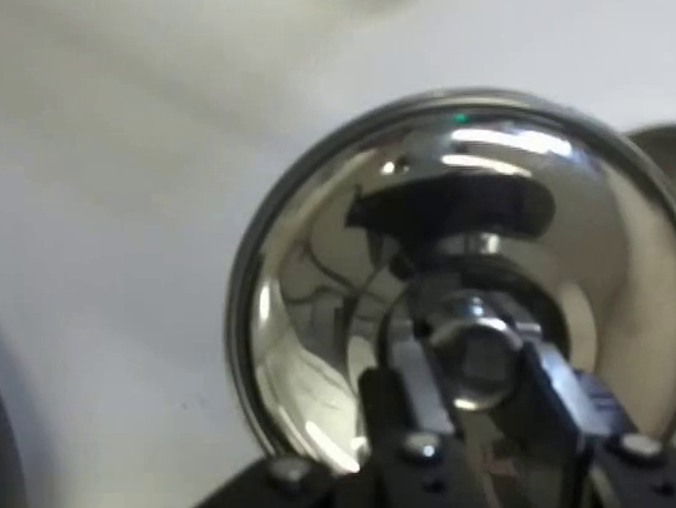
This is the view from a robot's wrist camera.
The direct distance between the point at (210, 23) and the silver lid at (616, 259) works out to 131mm.
The z-distance from the camera to the silver lid at (616, 259) is 184mm.
The point at (74, 127) sits 259mm from the camera.
The distance between the lens and the point at (1, 158) is 261mm.
From the look of it, the point at (210, 23) is 254mm from the camera.
The distance from the camera to the point at (288, 119) is 260mm.
Between the point at (610, 506) and the point at (442, 391), the nearer to the camera turns out to be the point at (610, 506).
The Euclidean distance from the point at (442, 391) to the point at (385, 213) measures 48mm.
